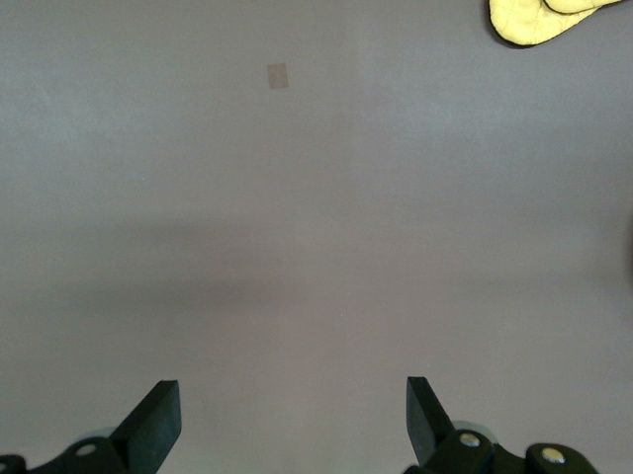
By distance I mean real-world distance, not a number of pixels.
Q: Please estimate how far point [534, 56] lies from point [552, 118].
A: 3.2 inches.
Q: Please estimate how far point [159, 314] lies from point [550, 453].
A: 21.2 inches.
Q: Please estimate how far point [400, 152] lies from point [193, 86].
A: 10.9 inches.
Q: Find the depth of point [550, 453].
A: 3.7 inches.
Q: Looking at this photo, what's the depth of point [455, 352]?
A: 22.2 inches.
